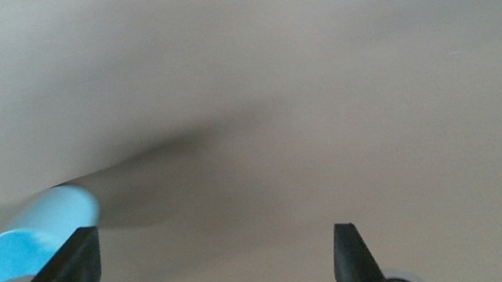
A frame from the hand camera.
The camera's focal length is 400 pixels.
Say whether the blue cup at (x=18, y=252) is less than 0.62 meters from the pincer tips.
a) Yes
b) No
a) Yes
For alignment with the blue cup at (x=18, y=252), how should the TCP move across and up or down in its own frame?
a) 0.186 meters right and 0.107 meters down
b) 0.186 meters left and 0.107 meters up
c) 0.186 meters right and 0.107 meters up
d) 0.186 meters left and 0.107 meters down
d) 0.186 meters left and 0.107 meters down
